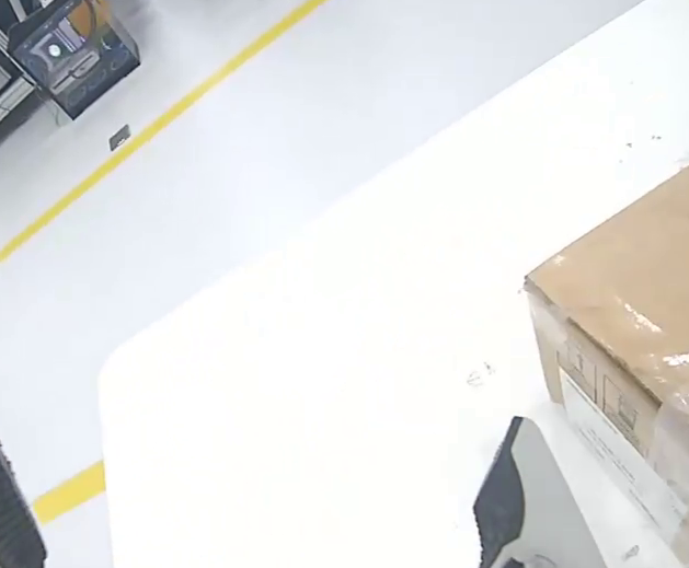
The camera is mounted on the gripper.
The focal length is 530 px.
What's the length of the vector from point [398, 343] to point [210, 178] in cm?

151.6

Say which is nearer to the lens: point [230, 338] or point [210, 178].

point [230, 338]

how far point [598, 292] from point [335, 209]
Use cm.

38.1

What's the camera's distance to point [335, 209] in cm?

62.6

